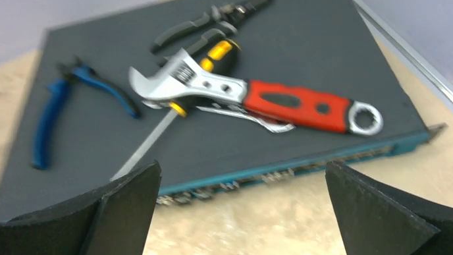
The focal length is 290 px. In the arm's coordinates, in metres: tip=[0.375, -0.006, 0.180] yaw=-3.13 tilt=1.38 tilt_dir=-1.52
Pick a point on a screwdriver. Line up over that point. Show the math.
Screwdriver: at (218, 62)
Going straight down, the gripper lands at: (276, 237)
Offset right in the picture ≈ -0.043 m
Offset up in the picture ≈ 0.161 m
Picture right, in the arm's axes = (cos(yaw), sin(yaw)) = (cos(-3.13), sin(-3.13)) = (-1.000, -0.012)
Picture up, in the arm's axes = (-sin(yaw), cos(yaw)) = (0.012, -1.000)
Move = offset right × picture right + offset up × picture up = -0.043 × (-1.000, -0.012) + 0.161 × (0.012, -1.000) = (0.045, -0.160) m
Goal = tip + move = (0.375, -0.006) + (0.045, -0.160) = (0.420, -0.166) m
Distance to move = √(0.045² + (-0.160)²) = 0.166 m
Lined up already (within 0.02 m)? 0.166 ≥ 0.02, so no
